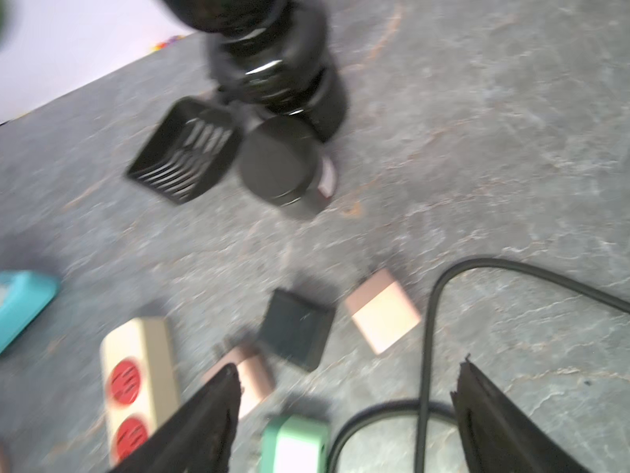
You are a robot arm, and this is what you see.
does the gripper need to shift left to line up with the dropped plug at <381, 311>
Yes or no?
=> no
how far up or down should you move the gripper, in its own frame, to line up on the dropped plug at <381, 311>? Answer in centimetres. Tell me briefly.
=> Shift 5.3cm down.
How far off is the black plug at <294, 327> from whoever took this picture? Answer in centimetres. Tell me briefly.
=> It's 21.3cm away.
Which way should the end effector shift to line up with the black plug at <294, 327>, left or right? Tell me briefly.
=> Left, judging by the image.
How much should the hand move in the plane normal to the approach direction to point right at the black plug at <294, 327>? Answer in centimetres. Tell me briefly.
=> Shift 4.1cm left and 7.1cm down.
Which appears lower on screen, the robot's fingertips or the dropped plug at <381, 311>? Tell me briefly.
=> The robot's fingertips are lower in the picture.
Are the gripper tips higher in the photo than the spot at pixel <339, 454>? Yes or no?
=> Yes.
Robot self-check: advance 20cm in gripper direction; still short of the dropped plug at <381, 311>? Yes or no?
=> no
